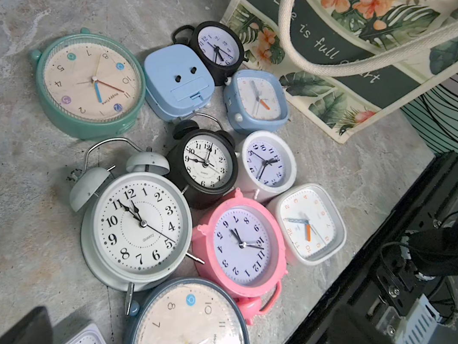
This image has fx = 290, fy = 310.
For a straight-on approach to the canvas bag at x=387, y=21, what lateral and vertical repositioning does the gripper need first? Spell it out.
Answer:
Right twenty-three centimetres; up six centimetres
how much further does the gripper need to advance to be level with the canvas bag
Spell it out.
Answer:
Thirty centimetres
